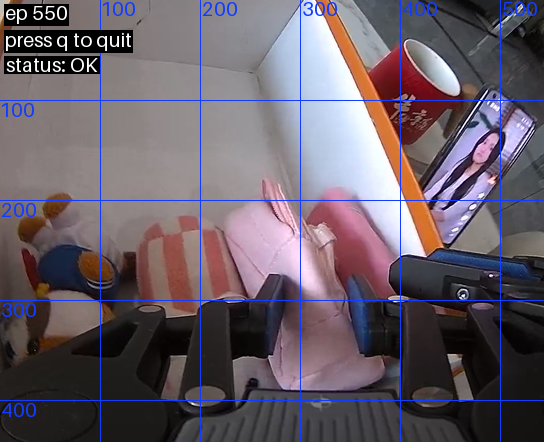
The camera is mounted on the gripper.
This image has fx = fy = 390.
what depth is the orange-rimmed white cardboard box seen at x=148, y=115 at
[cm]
That's 28.3 cm.

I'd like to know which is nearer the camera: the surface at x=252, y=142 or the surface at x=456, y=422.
The surface at x=456, y=422 is closer to the camera.

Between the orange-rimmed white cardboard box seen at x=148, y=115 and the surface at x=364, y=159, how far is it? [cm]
~16.3 cm

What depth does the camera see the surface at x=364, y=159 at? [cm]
The camera is 24.4 cm from the surface at x=364, y=159.

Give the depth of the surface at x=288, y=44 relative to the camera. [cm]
Its depth is about 30.5 cm.

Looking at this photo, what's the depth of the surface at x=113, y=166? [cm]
Looks like 25.5 cm.

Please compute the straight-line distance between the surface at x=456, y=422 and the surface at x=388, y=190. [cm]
~18.5 cm

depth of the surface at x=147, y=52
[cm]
It's roughly 29.3 cm from the lens.

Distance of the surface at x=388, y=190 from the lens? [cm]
About 22.7 cm.

